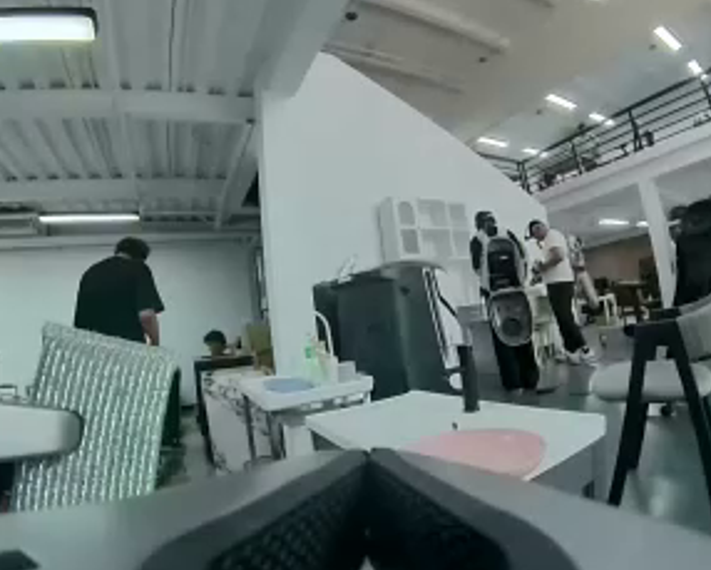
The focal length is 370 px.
Q1. What is the true 3D distance from the spot at (334,43) to the plate at pixel (478,451) (m)? Digits only.
A1. 6.13

Q2. Is the plate at pixel (478,451) or the spot at (672,75) the nearer one?
A2. plate at pixel (478,451)

Q3. Does the spot at (133,6) or the spot at (408,177) sit farther from the camera?
A3. spot at (408,177)

